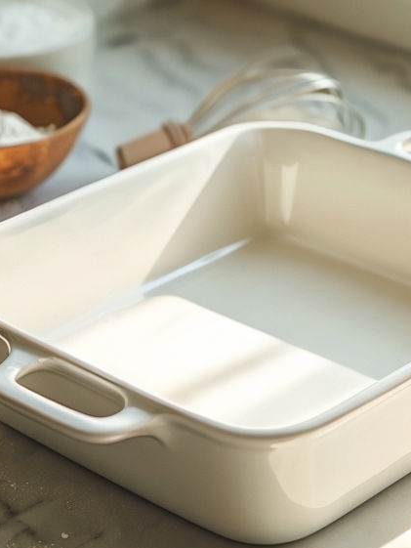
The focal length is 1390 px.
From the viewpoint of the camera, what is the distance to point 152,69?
42.3 inches

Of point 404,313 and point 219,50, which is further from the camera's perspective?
point 219,50

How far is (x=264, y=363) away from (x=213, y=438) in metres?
0.16

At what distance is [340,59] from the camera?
1.09 metres

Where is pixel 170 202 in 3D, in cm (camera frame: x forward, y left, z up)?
(77, 2, 4)

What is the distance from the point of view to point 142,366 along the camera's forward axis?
0.69 m

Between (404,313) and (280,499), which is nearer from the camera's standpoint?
(280,499)

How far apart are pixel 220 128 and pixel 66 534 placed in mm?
371

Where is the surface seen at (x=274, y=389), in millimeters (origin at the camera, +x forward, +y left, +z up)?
(670, -33, -55)

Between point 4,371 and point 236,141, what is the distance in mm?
260

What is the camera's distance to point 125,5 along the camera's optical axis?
3.84 feet

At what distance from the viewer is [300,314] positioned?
2.42 ft

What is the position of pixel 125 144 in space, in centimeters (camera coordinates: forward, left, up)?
(87, 5, 8)

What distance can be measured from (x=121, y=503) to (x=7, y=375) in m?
0.08

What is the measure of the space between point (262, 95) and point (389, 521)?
374 millimetres

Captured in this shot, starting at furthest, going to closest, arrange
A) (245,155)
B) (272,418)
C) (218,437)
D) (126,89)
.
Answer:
(126,89) > (245,155) > (272,418) > (218,437)

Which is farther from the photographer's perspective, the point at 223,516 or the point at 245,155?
the point at 245,155

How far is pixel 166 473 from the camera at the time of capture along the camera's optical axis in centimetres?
57

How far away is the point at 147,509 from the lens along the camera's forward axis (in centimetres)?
61

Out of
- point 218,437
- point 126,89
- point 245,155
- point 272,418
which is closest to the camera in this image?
point 218,437

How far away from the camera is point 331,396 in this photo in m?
0.66

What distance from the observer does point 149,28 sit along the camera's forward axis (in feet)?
3.77

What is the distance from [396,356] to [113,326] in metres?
0.15
